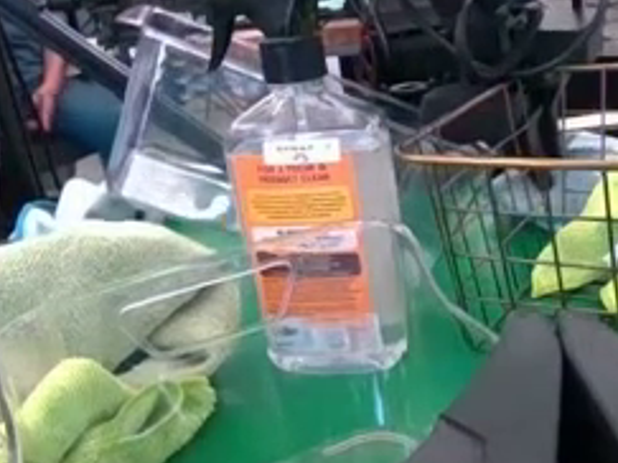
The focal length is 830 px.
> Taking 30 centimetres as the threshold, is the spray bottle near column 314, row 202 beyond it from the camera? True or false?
true
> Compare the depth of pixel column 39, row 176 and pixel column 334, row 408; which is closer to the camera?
pixel column 334, row 408
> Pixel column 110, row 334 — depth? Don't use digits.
forty-four centimetres
